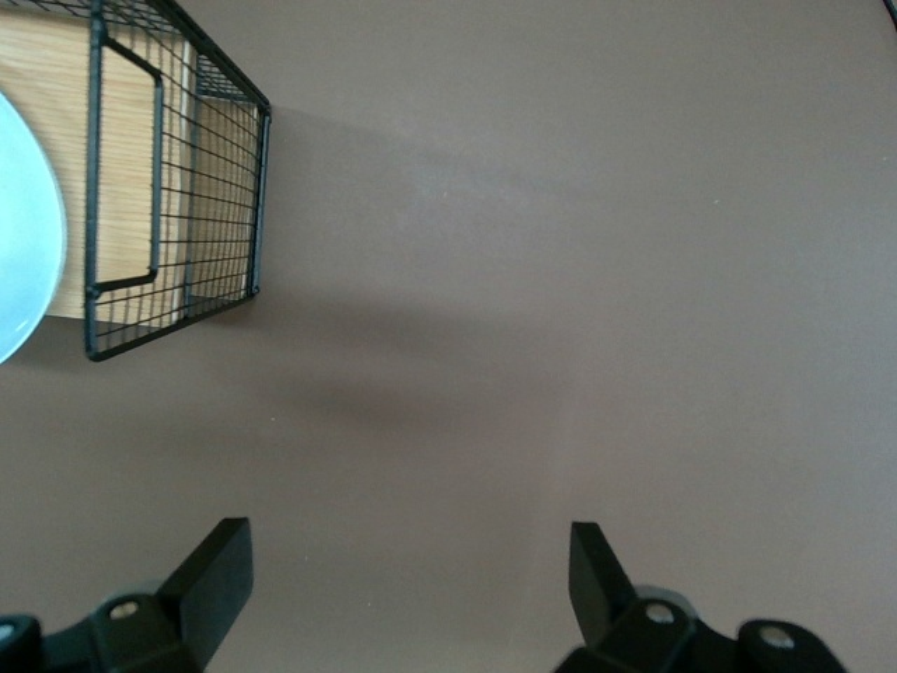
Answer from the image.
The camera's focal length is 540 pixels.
How far should the fingers shift up or down, in the wrist frame, to be in line with the light-blue plate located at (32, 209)?
(A) 11.2 centimeters down
(B) 11.2 centimeters up
=> (B)
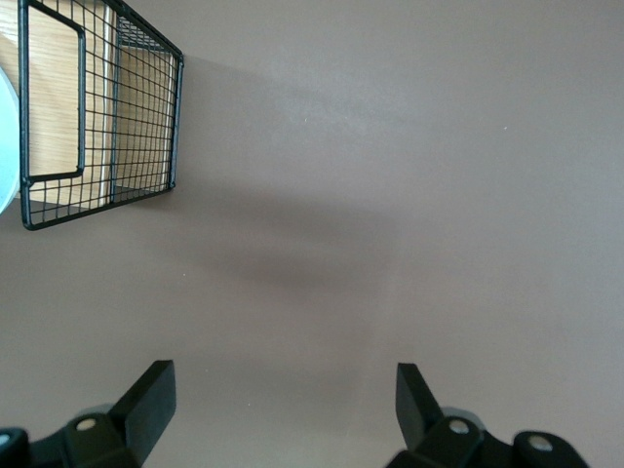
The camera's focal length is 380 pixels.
How far should the fingers shift up or down, in the wrist frame, to be in line with the light-blue plate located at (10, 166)?
(A) 9.8 centimeters down
(B) 9.8 centimeters up
=> (B)
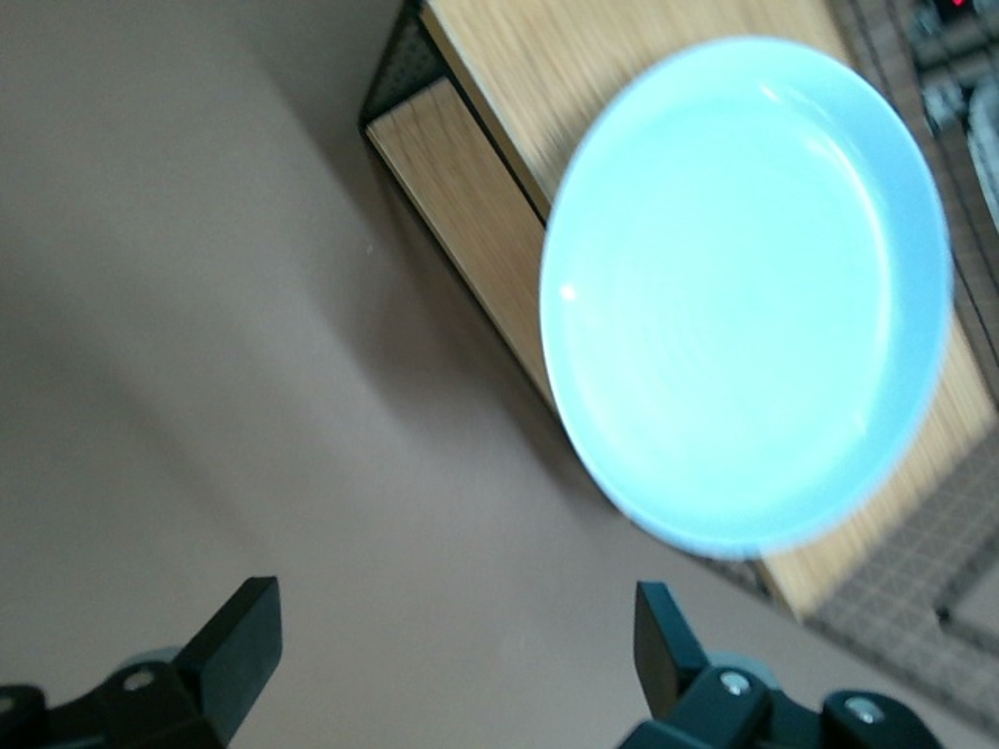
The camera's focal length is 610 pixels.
How far should the fingers shift up or down, in the wrist frame, to be in line with the light-blue plate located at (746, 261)?
(A) 9.6 centimeters up
(B) 9.6 centimeters down
=> (A)
